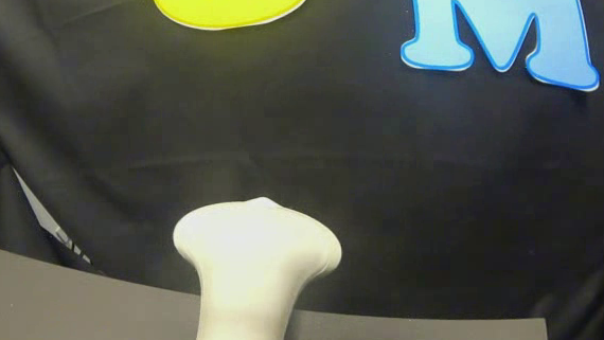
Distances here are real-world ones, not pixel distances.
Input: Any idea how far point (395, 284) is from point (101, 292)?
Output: Around 66.1 centimeters, point to point.
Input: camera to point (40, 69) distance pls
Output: Close to 52.7 centimeters.
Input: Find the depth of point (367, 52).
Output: Roughly 53.1 centimeters from the viewpoint.
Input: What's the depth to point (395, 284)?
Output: 71.9 centimeters or so.
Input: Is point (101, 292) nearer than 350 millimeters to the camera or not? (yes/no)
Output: Yes
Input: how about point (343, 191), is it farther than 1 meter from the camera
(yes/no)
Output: No
